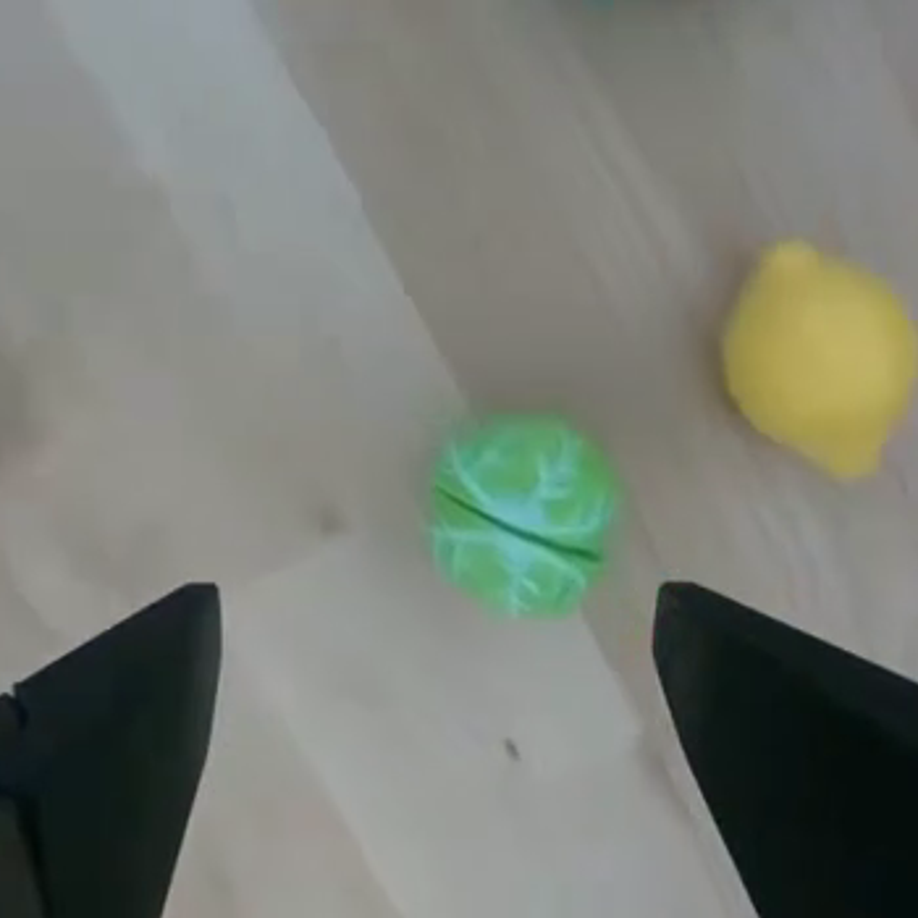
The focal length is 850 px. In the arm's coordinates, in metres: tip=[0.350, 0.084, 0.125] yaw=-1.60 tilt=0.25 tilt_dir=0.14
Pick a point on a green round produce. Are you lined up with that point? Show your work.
Green round produce: at (523, 481)
Where the gripper would land: (429, 517)
Offset right in the image ≈ 0.023 m
Offset up in the image ≈ 0.010 m
Image right, in the arm's axes = (cos(yaw), sin(yaw)) = (cos(-1.60), sin(-1.60)) = (-0.029, -1.000)
Image up, in the arm's axes = (-sin(yaw), cos(yaw)) = (1.000, -0.029)
Move = offset right × image right + offset up × image up = 0.023 × (-0.029, -1.000) + 0.010 × (1.000, -0.029) = (0.009, -0.023) m
Target = tip + move = (0.350, 0.084) + (0.009, -0.023) = (0.359, 0.061) m
Distance to move = √(0.009² + (-0.023)²) = 0.025 m
Lined up (within 0.02 m)? 0.025 ≥ 0.02, so no
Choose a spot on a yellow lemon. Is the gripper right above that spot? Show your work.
Yellow lemon: at (819, 337)
Where the gripper would land: (429, 517)
Offset right in the image ≈ 0.091 m
Offset up in the image ≈ 0.044 m
Image right, in the arm's axes = (cos(yaw), sin(yaw)) = (cos(-1.60), sin(-1.60)) = (-0.029, -1.000)
Image up, in the arm's axes = (-sin(yaw), cos(yaw)) = (1.000, -0.029)
Move = offset right × image right + offset up × image up = 0.091 × (-0.029, -1.000) + 0.044 × (1.000, -0.029) = (0.041, -0.092) m
Target = tip + move = (0.350, 0.084) + (0.041, -0.092) = (0.391, -0.008) m
Distance to move = √(0.041² + (-0.092)²) = 0.101 m
Lined up (within 0.02 m)? 0.101 ≥ 0.02, so no
